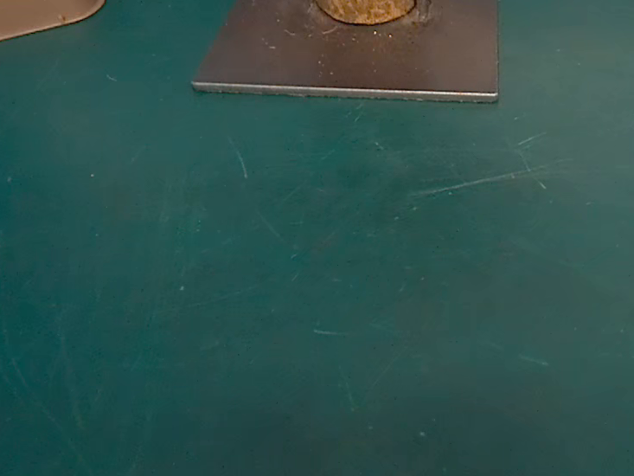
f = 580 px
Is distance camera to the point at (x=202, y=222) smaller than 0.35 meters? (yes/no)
Yes.
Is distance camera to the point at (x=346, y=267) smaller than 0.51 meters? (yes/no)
Yes.
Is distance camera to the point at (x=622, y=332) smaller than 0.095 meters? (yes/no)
No.
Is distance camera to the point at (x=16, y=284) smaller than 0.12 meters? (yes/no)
No.
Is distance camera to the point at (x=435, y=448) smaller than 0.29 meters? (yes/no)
Yes.
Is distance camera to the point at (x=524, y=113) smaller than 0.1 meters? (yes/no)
No.
